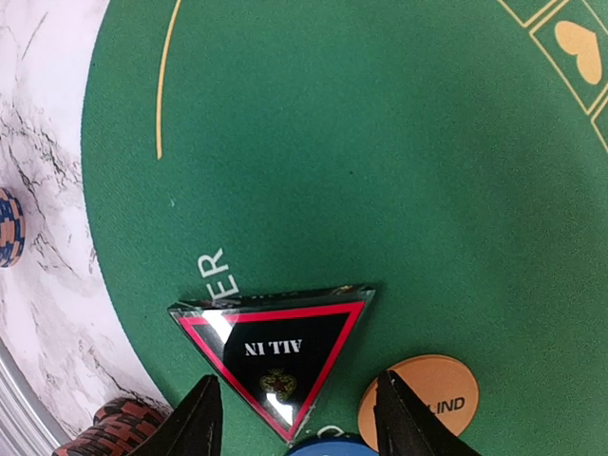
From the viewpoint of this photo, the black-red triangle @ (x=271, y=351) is 10 cm away.
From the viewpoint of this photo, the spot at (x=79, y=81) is 11 cm away.
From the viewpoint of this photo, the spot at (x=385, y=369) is 11 cm away.
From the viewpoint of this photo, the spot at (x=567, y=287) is 10 cm away.
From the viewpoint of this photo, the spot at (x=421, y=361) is 10 cm away.
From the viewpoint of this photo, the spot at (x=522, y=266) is 10 cm away.
